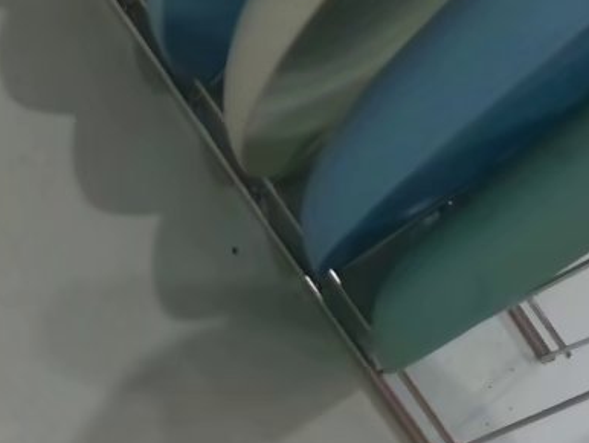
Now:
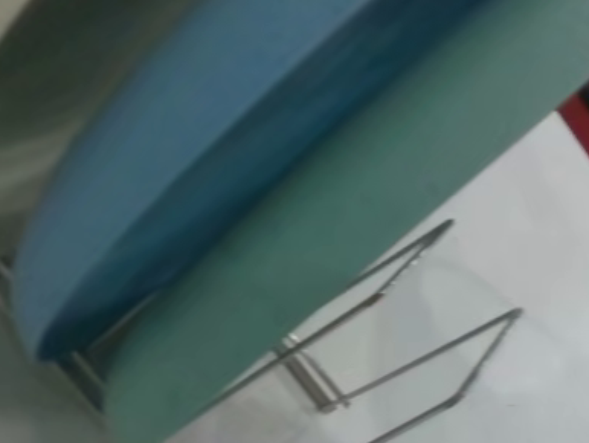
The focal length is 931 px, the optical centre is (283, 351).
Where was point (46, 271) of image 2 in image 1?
[362, 169]
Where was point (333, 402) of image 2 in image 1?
[553, 352]
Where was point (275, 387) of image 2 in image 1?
[499, 331]
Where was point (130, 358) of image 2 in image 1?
[420, 262]
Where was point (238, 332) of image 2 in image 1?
[550, 232]
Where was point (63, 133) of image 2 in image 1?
[332, 65]
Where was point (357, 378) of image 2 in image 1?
[576, 331]
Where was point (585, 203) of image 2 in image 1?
out of view
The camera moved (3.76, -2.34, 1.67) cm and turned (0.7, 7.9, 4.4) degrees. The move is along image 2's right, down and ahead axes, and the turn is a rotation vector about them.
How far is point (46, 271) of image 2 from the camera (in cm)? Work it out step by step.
Match in image 1: (362, 169)
Lens distortion: small
With the camera's turn undone = (362, 169) rotated by (-0.7, -7.9, -4.4) degrees = (220, 180)
Shift in x = 220 − 46 = 174 px
Pixels from centre = 220 − 283 = -63 px
Depth = (focal length × move right − pixels from centre × move ahead) / shift = (931 × 3.76 − (-63) × 1.67) / 174 = (3500.56 − (-105.21)) / 174 = 3605.77 / 174 = 20.7 cm
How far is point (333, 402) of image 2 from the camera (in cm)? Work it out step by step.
Match in image 1: (553, 352)
Lens distortion: small
With the camera's turn undone = (553, 352) rotated by (-0.7, -7.9, -4.4) degrees = (418, 348)
Shift in x = 418 − 333 = 85 px
Pixels from centre = 418 − 283 = 135 px
Depth = (focal length × move right − pixels from centre × move ahead) / shift = (931 × 3.76 − 135 × 1.67) / 85 = (3500.56 − 225.45) / 85 = 3275.11 / 85 = 38.5 cm
